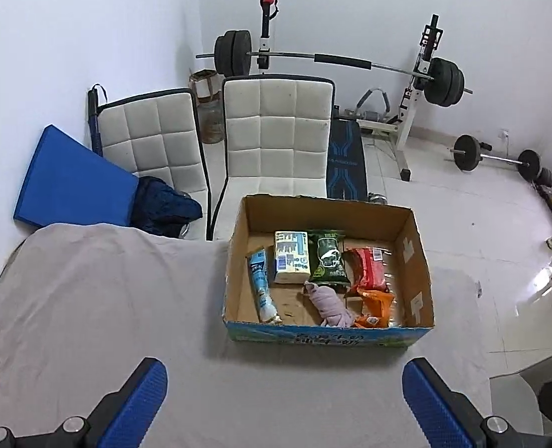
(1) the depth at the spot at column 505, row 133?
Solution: approximately 188.2 cm
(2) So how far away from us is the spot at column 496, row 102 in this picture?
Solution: approximately 172.2 cm
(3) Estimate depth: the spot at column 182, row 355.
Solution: approximately 45.9 cm
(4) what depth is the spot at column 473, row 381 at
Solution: approximately 42.2 cm
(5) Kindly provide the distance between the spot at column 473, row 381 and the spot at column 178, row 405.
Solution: approximately 52.5 cm
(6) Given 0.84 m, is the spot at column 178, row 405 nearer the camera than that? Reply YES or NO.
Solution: YES
